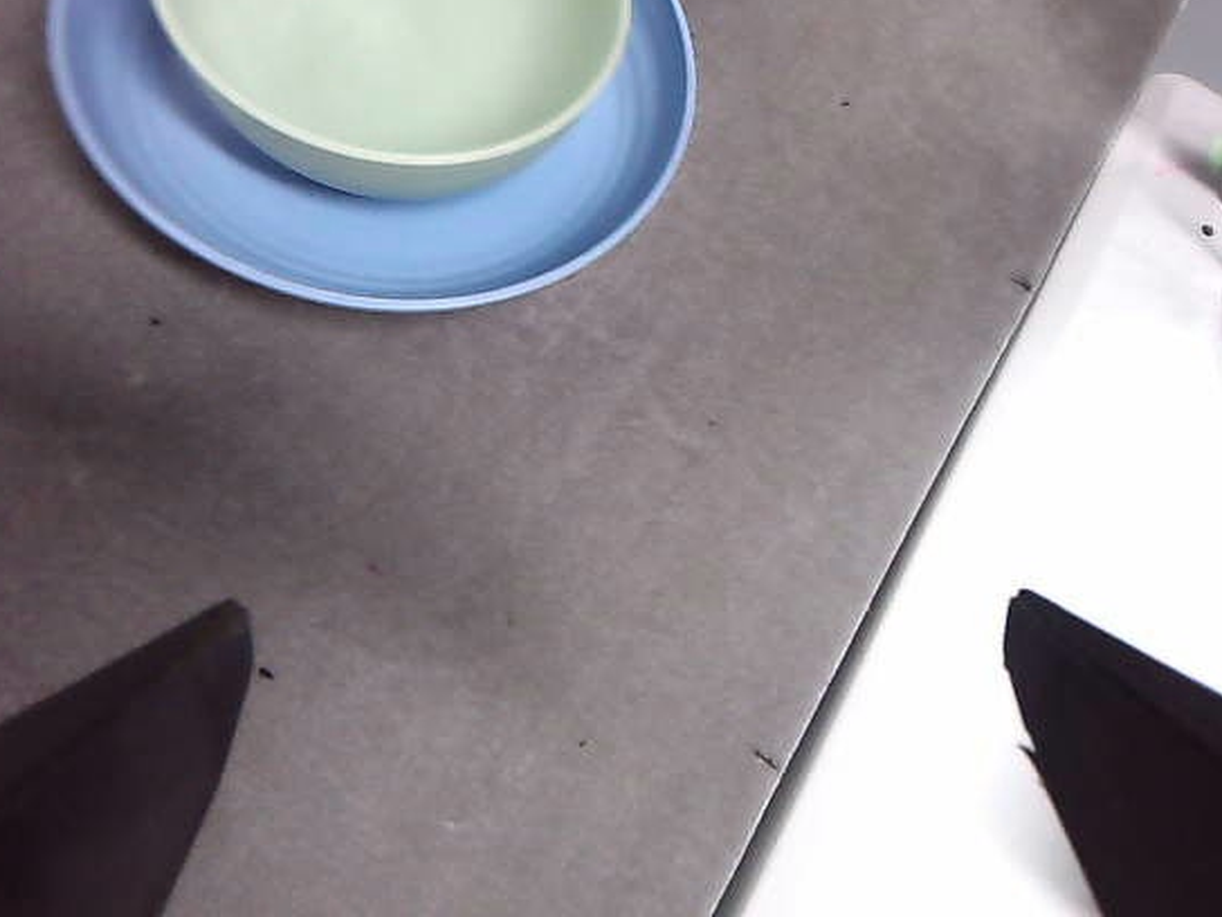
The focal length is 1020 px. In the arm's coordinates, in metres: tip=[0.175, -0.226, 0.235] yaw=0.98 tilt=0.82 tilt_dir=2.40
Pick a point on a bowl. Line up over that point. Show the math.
Bowl: pixel (380, 7)
Spot straight below the gripper: (531, 773)
Error right in the picture ≈ -0.069 m
Error up in the picture ≈ 0.267 m
Picture right, in the arm's axes = (cos(yaw), sin(yaw)) = (cos(0.98), sin(0.98)) = (0.557, 0.830)
Picture up, in the arm's axes = (-sin(yaw), cos(yaw)) = (-0.830, 0.557)
Move = error right × picture right + error up × picture up = -0.069 × (0.557, 0.830) + 0.267 × (-0.830, 0.557) = (-0.260, 0.091) m
New position = tip + move = (0.175, -0.226) + (-0.260, 0.091) = (-0.085, -0.135) m
Distance to move = √((-0.260)² + 0.091²) = 0.275 m
Lined up to begin with (within 0.02 m)? 0.275 ≥ 0.02, so no
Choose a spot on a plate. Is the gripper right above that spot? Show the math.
Plate: pixel (436, 223)
Spot straight below the gripper: (531, 773)
Error right in the picture ≈ -0.042 m
Error up in the picture ≈ 0.183 m
Picture right, in the arm's axes = (cos(yaw), sin(yaw)) = (cos(0.98), sin(0.98)) = (0.557, 0.830)
Picture up, in the arm's axes = (-sin(yaw), cos(yaw)) = (-0.830, 0.557)
Move = error right × picture right + error up × picture up = -0.042 × (0.557, 0.830) + 0.183 × (-0.830, 0.557) = (-0.175, 0.067) m
New position = tip + move = (0.175, -0.226) + (-0.175, 0.067) = (0.000, -0.159) m
Distance to move = √((-0.175)² + 0.067²) = 0.187 m
Lined up (within 0.02 m)? 0.187 ≥ 0.02, so no
